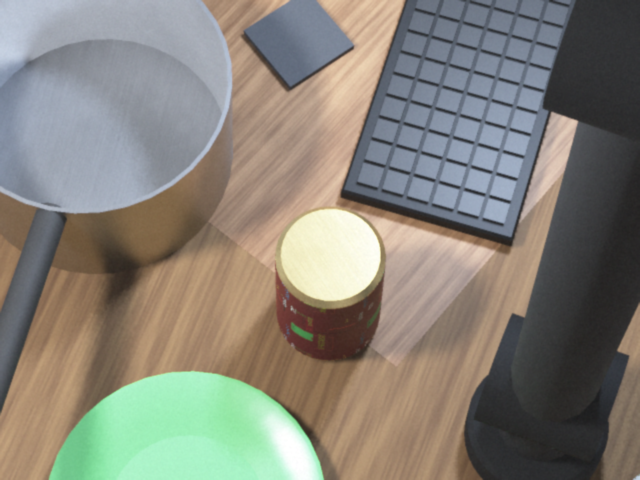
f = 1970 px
Q: What is the distance between the camera and the point at (570,123)?
A: 4.8 ft, roughly.
Q: What is the distance between the camera and the tile at (298,40)?
A: 4.9 ft, roughly.
Q: What is the distance between the camera and the can at (329,282)?
A: 4.3 ft, roughly.
